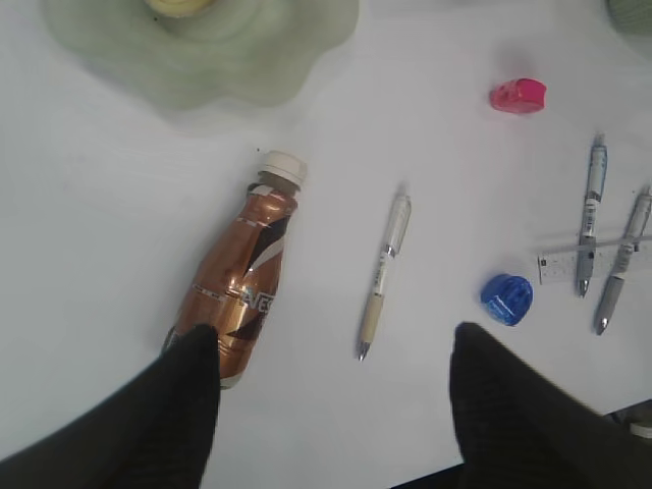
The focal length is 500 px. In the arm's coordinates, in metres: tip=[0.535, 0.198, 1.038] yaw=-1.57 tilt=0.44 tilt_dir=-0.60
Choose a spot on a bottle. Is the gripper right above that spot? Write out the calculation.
Bottle: pixel (238, 281)
Spot straight below the gripper: (245, 273)
Error right in the image ≈ -0.004 m
Error up in the image ≈ -0.005 m
Image right, in the arm's axes = (cos(yaw), sin(yaw)) = (cos(-1.57), sin(-1.57)) = (0.001, -1.000)
Image up, in the arm's axes = (-sin(yaw), cos(yaw)) = (1.000, 0.001)
Move = error right × image right + error up × image up = -0.004 × (0.001, -1.000) + (-0.005) × (1.000, 0.001) = (-0.005, 0.004) m
New position = tip + move = (0.535, 0.198) + (-0.005, 0.004) = (0.530, 0.202) m
Distance to move = √((-0.005)² + 0.004²) = 0.006 m
Lined up (within 0.02 m)? 0.006 < 0.02, so yes
